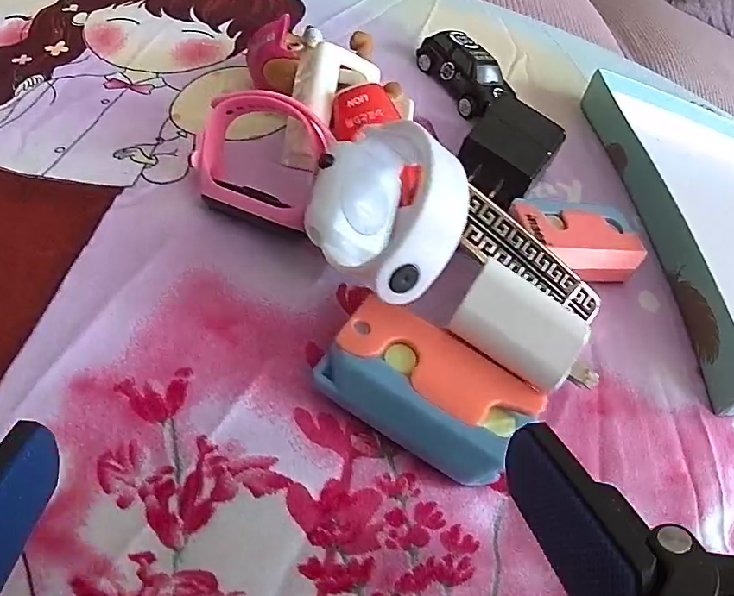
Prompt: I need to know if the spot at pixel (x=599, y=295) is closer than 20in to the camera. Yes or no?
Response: yes

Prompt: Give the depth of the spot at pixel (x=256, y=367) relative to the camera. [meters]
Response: 0.16m

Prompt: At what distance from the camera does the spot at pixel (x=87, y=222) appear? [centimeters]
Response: 18cm

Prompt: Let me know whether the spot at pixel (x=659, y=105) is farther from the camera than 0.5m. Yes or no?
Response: no

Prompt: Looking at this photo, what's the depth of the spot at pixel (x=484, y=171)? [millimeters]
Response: 239mm

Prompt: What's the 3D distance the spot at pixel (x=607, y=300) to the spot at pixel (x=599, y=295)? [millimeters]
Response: 5mm

